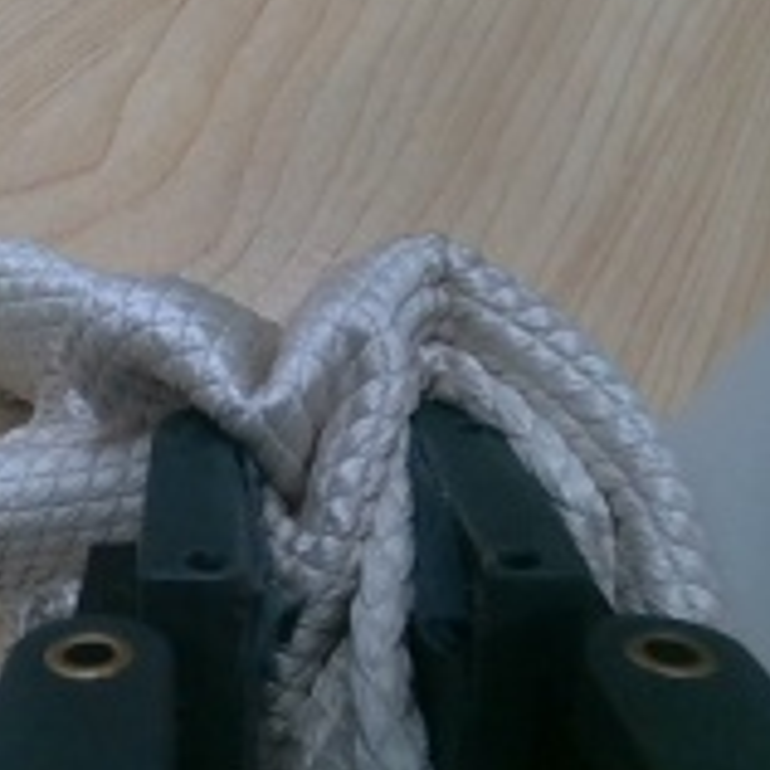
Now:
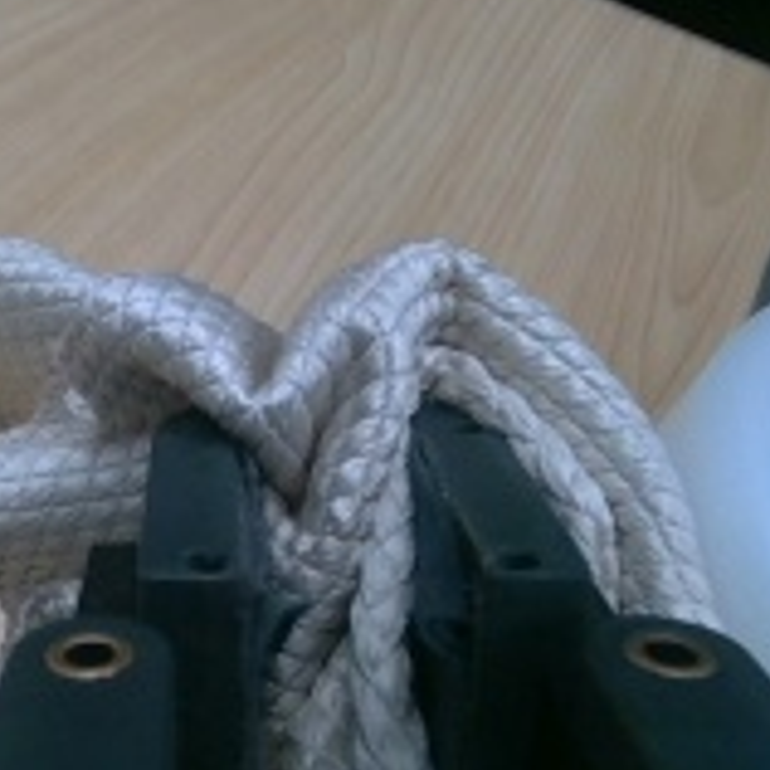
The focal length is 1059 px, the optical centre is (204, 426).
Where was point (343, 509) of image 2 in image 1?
moved
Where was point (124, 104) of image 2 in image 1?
out of view
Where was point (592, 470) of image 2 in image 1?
moved
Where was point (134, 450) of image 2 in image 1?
moved
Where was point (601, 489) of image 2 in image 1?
moved
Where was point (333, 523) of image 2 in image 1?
moved
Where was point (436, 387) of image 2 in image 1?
moved
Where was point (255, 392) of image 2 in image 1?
moved
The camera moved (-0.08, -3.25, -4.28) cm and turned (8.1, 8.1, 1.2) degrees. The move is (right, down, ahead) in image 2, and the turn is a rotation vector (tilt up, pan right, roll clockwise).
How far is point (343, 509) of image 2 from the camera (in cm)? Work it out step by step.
Same point in image 1: it moved, so can't triangulate
Depth ≈ 8.5 cm
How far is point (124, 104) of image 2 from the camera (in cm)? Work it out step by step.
Same point in image 1: out of view, so can't triangulate
Depth ≈ 31.4 cm
